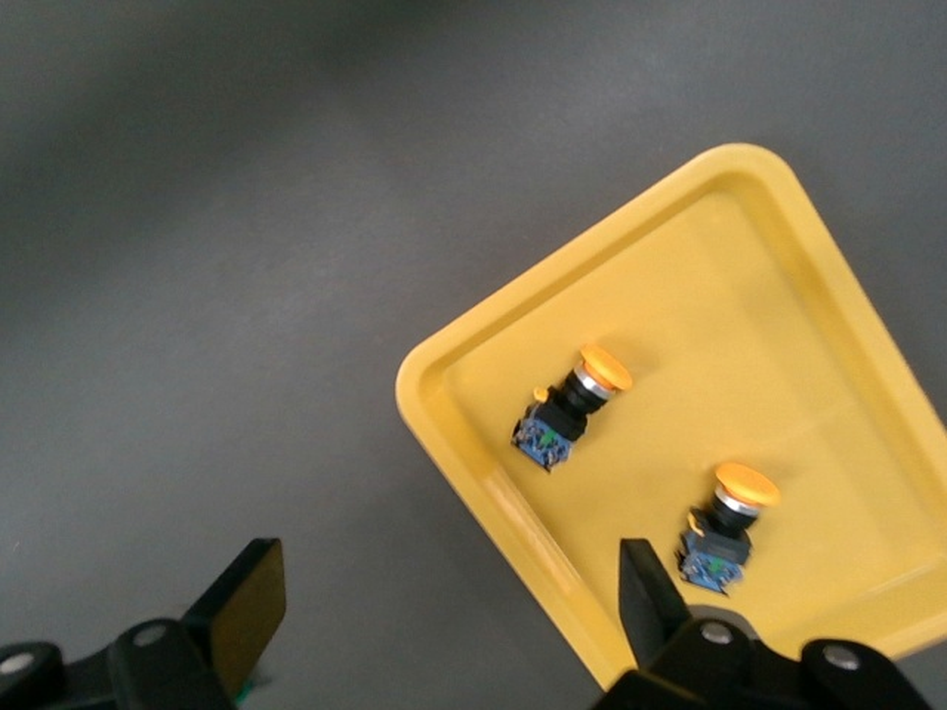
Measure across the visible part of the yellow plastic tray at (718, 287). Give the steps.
Real span ~ 26.4 cm
Edge pixels: (532, 589), (894, 348)
Span in the image = sqrt((894 - 532)**2 + (589 - 348)**2) = 435 px
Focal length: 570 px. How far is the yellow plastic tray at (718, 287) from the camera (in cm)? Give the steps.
Depth = focal length * real span / span in the image = 570 * 26.4 / 435 = 34.6 cm
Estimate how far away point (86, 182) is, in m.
0.389
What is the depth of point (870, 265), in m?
0.336
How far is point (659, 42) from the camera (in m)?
0.324
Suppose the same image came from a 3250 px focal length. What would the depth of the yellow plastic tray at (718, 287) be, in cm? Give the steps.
Depth = focal length * real span / span in the image = 3250 * 26.4 / 435 = 197.2 cm
